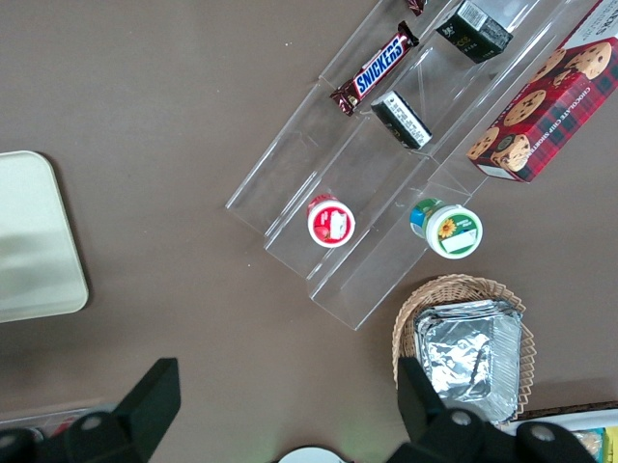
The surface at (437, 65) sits 22.1 in from the camera.
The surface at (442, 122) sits 22.4 in from the camera.
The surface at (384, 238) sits 23.1 in from the camera.
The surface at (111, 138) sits 22.1 in from the camera.
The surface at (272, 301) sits 25.1 in from the camera.
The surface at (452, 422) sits 3.9 in from the camera.
